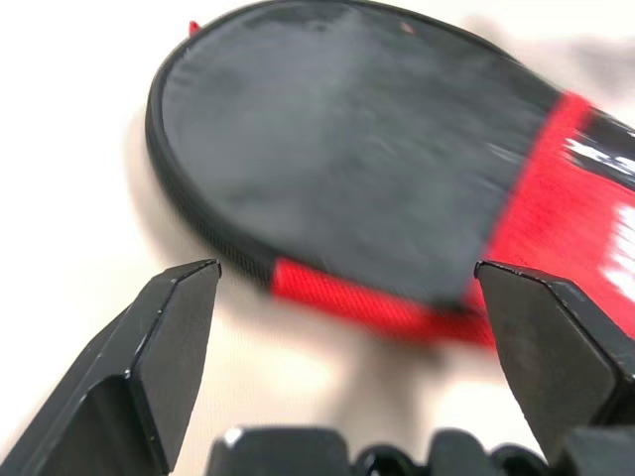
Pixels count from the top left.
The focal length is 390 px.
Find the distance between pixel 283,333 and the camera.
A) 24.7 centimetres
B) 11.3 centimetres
B
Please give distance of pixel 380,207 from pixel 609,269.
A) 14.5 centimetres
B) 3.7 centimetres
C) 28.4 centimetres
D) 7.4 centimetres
D
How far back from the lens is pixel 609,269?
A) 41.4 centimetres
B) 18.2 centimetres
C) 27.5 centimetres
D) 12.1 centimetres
D
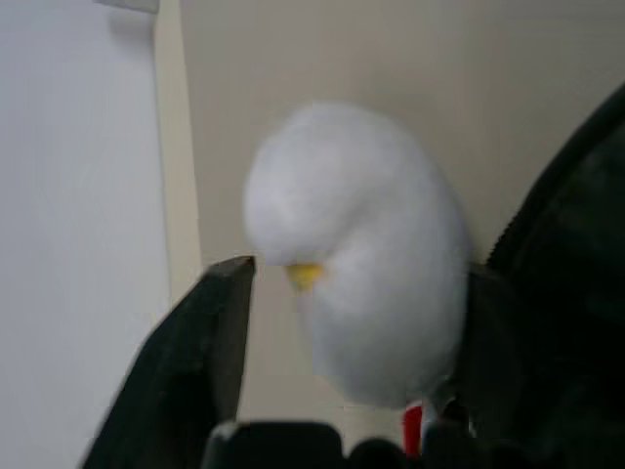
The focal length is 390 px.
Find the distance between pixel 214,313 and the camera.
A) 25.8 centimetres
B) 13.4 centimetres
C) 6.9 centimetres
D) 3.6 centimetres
C
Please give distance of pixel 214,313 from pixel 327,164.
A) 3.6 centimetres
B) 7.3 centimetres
A
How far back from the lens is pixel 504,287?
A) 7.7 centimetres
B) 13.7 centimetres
A
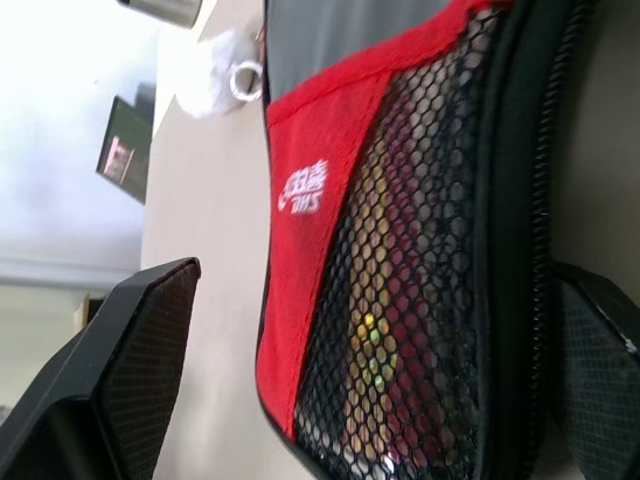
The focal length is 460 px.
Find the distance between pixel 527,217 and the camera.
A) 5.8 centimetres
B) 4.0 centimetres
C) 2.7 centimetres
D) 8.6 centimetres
D
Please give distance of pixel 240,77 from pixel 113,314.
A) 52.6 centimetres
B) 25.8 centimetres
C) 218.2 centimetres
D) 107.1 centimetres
B
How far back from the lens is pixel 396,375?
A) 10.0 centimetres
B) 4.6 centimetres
A
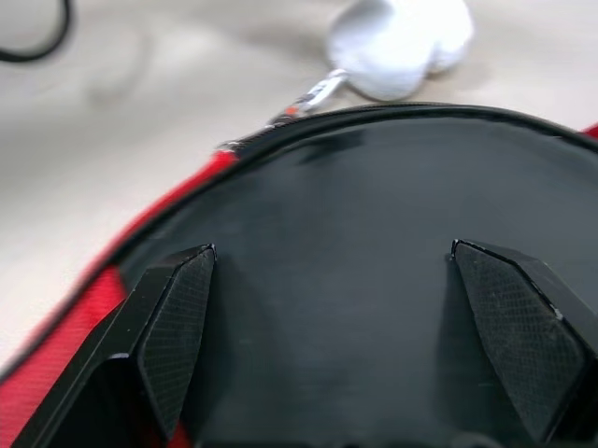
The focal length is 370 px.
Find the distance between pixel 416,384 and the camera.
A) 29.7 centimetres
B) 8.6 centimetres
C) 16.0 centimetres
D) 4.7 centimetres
B
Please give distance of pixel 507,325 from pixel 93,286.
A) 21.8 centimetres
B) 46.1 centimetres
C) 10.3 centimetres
C
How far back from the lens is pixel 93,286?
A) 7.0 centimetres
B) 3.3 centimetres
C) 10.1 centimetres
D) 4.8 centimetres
C
